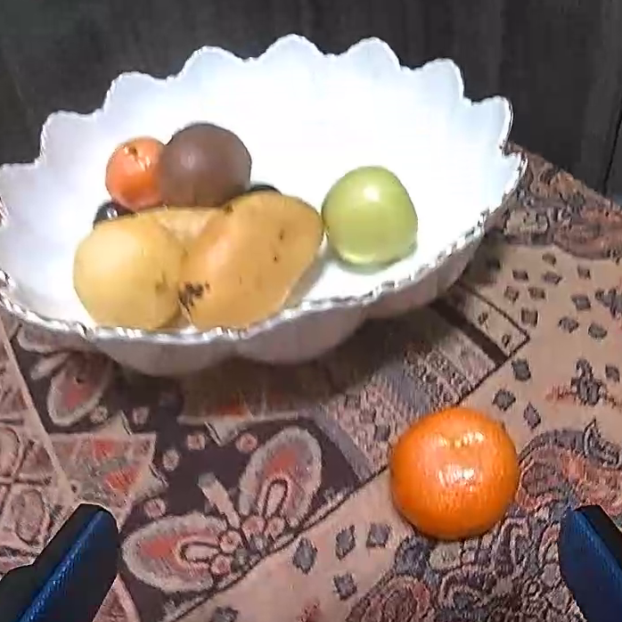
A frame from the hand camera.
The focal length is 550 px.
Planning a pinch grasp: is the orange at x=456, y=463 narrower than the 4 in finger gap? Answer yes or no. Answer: Yes.
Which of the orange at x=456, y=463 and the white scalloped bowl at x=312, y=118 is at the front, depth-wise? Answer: The orange is nearer the lens.
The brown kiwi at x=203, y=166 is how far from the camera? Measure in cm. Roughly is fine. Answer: 27 cm.
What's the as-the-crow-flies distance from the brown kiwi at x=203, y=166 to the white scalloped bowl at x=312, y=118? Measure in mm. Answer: Straight line: 108 mm.
